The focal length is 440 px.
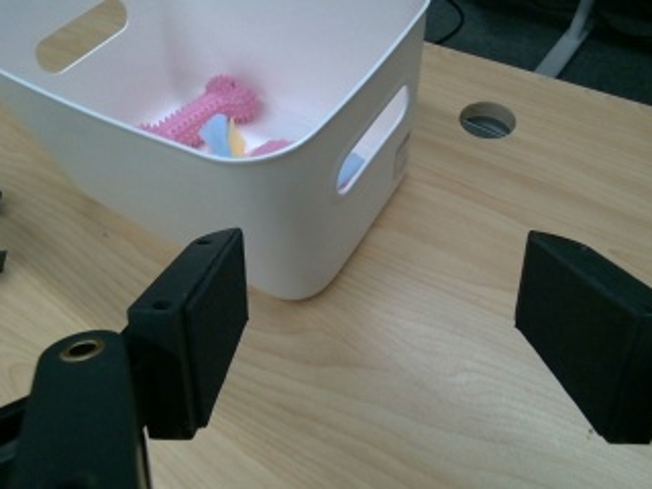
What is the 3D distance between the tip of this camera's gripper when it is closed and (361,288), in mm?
201

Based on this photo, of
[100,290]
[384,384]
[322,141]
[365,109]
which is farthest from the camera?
[100,290]

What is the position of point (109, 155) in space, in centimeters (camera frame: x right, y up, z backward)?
(-11.8, 4.8, -24.5)

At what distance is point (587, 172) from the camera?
1.147ft

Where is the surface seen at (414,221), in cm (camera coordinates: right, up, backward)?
(6.9, 1.8, -33.9)

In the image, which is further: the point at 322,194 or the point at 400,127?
the point at 400,127

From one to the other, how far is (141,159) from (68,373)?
0.597ft

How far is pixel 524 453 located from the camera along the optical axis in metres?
0.24

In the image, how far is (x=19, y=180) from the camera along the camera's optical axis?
0.41 metres

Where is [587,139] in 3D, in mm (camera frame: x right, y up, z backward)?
(225, 90, -369)

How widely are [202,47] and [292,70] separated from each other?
0.09 meters

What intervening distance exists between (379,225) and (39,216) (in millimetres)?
284

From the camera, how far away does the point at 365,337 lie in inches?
11.43

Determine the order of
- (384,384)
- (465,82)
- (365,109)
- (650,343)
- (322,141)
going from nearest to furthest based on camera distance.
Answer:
(650,343) < (322,141) < (365,109) < (384,384) < (465,82)

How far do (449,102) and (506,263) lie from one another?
7.01 inches

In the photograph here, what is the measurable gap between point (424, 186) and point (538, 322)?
0.28 m

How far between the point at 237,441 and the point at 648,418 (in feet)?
0.78

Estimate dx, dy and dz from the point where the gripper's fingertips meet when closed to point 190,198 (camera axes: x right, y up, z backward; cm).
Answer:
(-8.5, 3.1, -12.5)

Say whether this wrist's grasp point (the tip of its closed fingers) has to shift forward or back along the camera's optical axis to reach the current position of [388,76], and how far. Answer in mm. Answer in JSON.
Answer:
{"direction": "forward", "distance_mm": 112}

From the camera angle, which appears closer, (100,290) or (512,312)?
(512,312)

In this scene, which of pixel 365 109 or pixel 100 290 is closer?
pixel 365 109

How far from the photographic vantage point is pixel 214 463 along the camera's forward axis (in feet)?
0.85

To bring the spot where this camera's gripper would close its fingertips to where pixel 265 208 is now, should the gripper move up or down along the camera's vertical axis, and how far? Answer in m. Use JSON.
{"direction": "up", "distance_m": 0.023}

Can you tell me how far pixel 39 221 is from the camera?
37.6cm

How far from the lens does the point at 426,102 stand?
0.41 m

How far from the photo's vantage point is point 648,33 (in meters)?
1.48

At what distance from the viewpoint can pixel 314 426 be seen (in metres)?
0.26
